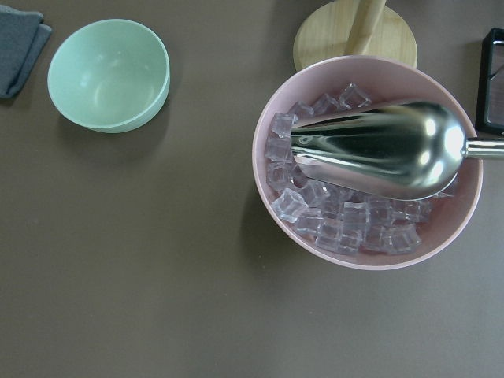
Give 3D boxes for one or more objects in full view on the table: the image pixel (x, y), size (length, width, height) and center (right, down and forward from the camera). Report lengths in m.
1. mint green bowl: [109, 75], [0.135, 0.128, 0.056], [-0.153, -0.121, 0.424] m

